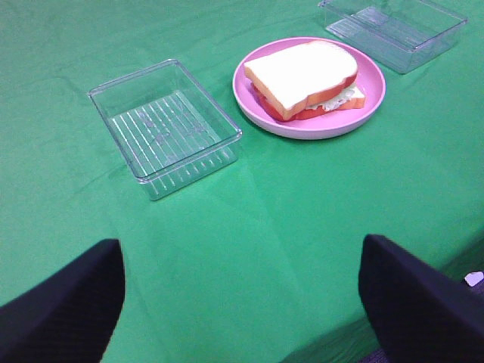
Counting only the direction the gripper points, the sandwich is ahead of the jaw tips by 0.403 metres.
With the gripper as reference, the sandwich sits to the right.
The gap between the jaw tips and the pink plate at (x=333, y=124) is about 0.410 metres.
